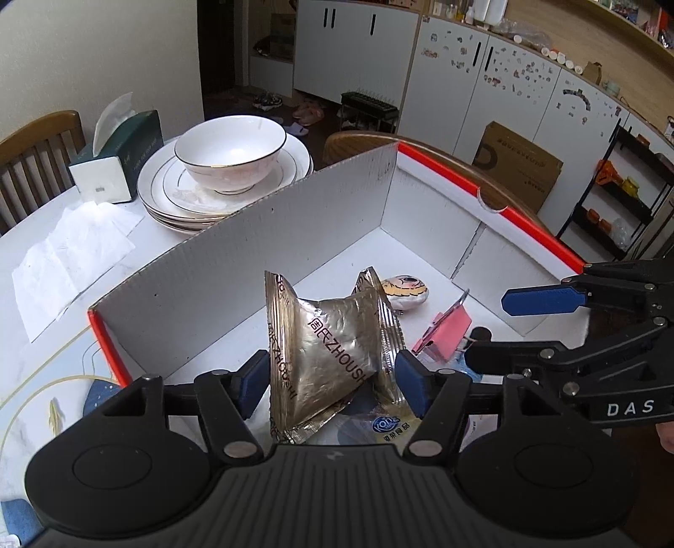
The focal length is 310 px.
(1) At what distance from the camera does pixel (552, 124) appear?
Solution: 45.9 inches.
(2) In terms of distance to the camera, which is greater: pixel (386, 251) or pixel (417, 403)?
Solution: Pixel (386, 251).
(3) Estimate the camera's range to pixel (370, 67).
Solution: 65.8 inches.
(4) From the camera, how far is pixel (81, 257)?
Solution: 11.0 inches.
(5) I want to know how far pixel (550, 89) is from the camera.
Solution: 42.0 inches.
